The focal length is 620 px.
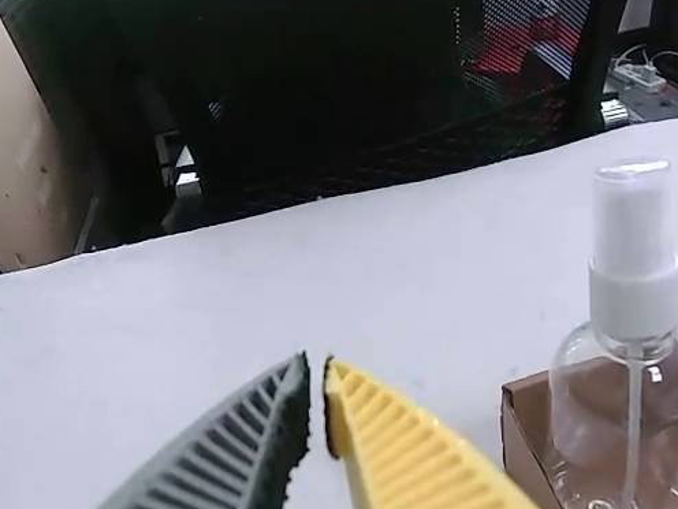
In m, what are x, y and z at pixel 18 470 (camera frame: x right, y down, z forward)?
(-0.150, 0.101, 0.293)

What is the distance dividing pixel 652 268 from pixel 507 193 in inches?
10.28

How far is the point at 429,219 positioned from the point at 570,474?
0.22 m

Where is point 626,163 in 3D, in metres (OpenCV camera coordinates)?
(0.192, -0.061, 0.410)

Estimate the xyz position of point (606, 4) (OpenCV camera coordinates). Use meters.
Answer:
(0.229, -0.213, 0.526)

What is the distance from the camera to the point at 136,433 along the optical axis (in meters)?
0.30

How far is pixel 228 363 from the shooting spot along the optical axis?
0.33 metres

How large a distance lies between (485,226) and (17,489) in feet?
0.94

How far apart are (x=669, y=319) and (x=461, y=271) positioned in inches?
7.92

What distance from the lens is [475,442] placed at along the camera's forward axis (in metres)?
0.27

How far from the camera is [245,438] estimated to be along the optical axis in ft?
0.33

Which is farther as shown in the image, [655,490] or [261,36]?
[261,36]

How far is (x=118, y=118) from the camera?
1.45 meters

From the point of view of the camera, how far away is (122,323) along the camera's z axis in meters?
0.36

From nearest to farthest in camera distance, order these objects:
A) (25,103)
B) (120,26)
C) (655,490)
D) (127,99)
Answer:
(655,490), (120,26), (25,103), (127,99)

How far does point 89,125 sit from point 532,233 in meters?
1.16

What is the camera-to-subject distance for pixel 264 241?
0.40 m

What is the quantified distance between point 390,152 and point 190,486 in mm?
548

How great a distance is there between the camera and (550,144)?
64.0cm

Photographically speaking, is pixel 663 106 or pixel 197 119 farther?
pixel 663 106

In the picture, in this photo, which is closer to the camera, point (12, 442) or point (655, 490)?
point (655, 490)

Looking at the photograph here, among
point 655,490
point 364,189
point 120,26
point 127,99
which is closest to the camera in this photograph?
point 655,490

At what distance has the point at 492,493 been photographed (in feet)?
0.30
